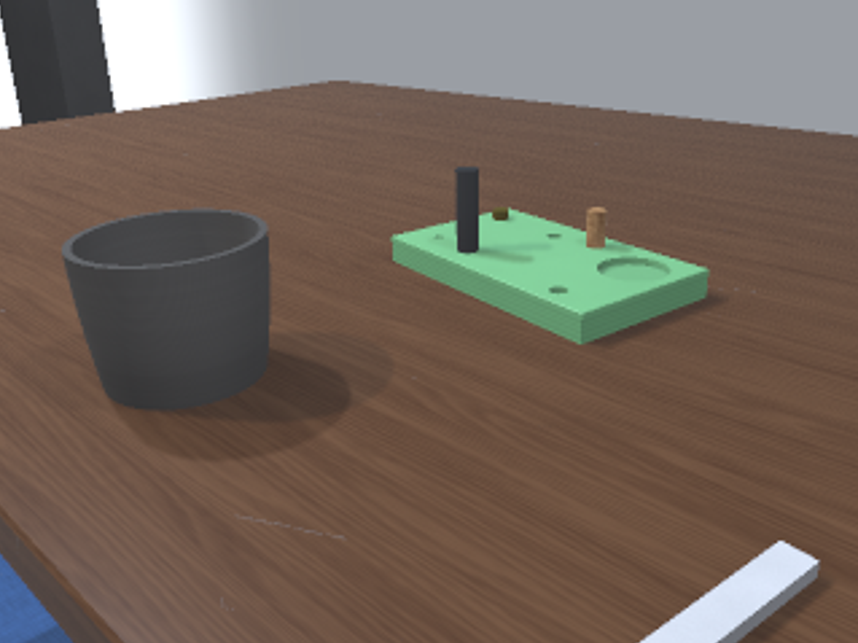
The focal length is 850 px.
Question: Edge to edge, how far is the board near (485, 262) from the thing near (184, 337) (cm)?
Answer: 13.5cm.

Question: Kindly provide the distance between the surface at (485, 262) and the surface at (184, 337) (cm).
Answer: 21.2cm.

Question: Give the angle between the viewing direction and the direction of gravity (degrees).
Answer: 67 degrees.

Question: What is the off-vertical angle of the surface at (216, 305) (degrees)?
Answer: 4 degrees.

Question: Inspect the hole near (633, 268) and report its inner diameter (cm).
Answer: 4.4cm.

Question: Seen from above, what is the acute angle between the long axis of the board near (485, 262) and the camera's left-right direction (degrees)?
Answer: 54 degrees.

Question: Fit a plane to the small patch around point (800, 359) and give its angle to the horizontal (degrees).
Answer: 0 degrees.

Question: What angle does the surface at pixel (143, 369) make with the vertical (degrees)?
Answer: 7 degrees.

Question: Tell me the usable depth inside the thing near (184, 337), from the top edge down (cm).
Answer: 7.2cm.

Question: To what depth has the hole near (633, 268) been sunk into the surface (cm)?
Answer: 0.5cm.

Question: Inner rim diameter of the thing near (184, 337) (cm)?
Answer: 8.9cm.

